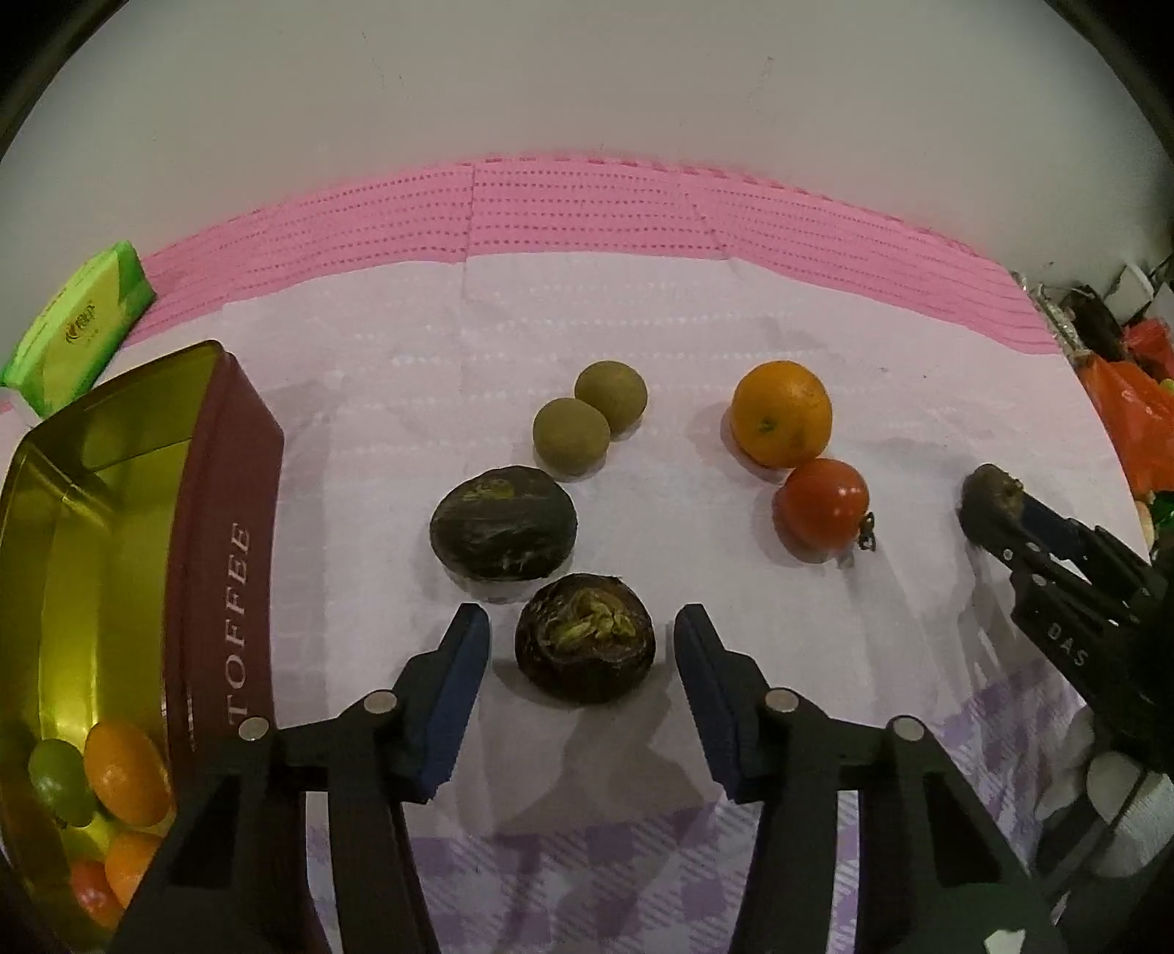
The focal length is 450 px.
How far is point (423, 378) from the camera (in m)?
0.168
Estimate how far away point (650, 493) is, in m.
0.153
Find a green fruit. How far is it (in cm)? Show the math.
Position in the image: (613, 389)
Opposite edges: (588, 366), (639, 418)
Apparent size = sqrt((639 - 588)**2 + (418 - 366)**2) = 73 px
Real size ~ 2.5 cm
Distance = focal length * real size / apparent size = 450 * 2.5 / 73 = 15.4 cm
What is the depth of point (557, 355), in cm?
17.9
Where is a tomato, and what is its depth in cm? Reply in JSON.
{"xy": [821, 505], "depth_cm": 13.1}
